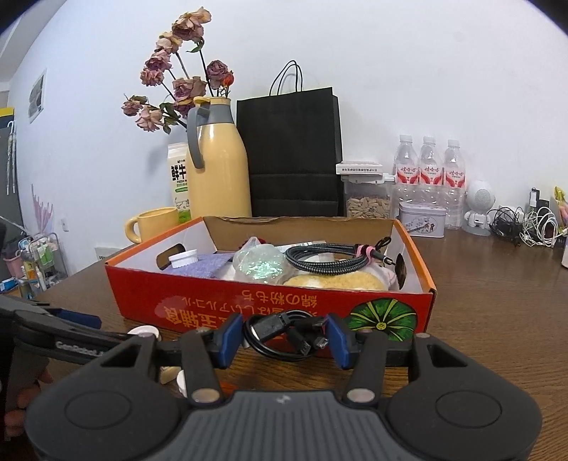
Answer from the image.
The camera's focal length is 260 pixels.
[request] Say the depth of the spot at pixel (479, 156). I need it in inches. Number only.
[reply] 20.1
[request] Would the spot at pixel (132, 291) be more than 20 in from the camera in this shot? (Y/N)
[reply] N
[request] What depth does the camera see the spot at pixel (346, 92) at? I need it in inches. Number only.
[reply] 22.6
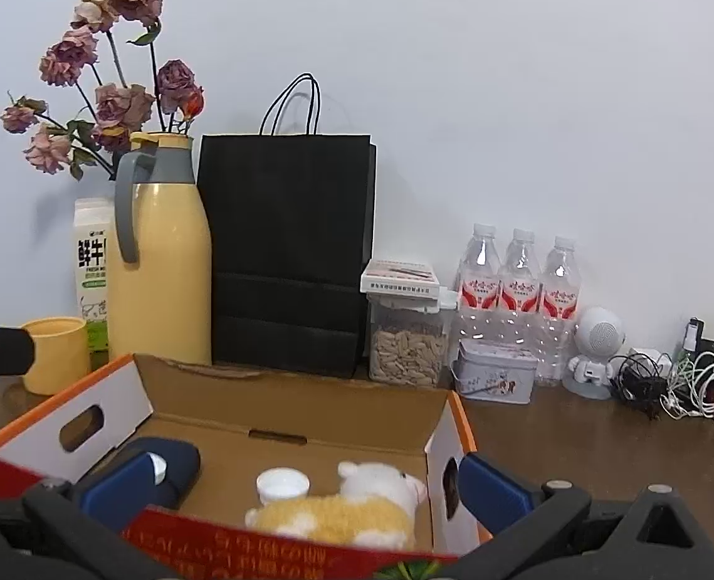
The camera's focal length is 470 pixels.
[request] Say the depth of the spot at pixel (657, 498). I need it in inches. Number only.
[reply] 2.9
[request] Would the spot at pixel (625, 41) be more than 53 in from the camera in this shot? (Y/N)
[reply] N
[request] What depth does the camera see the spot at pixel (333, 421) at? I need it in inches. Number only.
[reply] 17.0
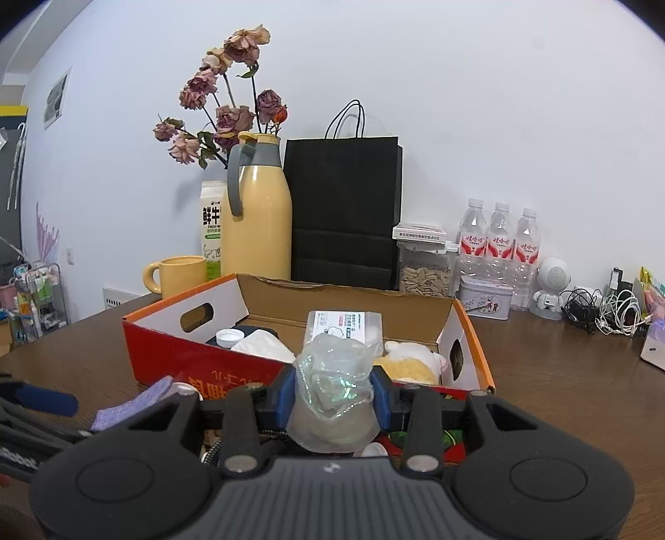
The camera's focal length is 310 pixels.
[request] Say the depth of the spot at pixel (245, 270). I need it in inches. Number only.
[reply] 21.1
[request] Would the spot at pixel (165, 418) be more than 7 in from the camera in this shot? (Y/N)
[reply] N
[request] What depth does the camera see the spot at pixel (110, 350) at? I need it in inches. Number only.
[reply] 12.9
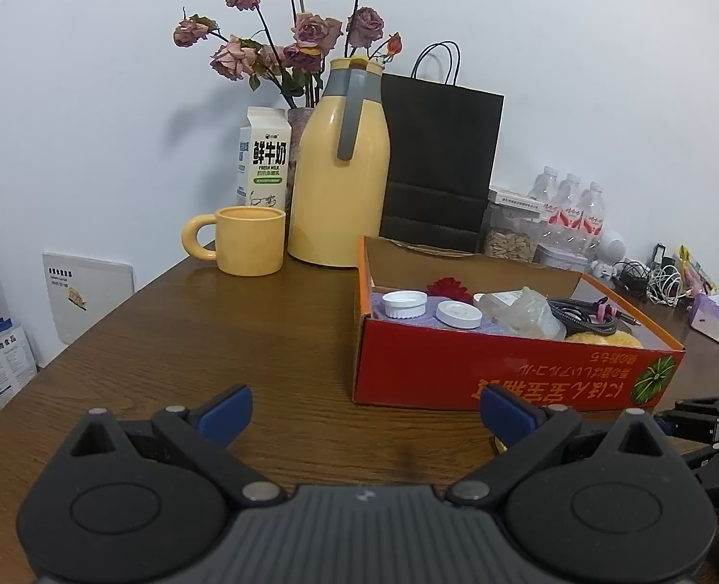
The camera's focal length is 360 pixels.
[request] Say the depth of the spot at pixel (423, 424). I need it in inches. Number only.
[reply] 9.5
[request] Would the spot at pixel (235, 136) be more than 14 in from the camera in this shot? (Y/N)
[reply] Y
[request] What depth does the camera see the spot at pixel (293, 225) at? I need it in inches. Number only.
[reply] 20.7
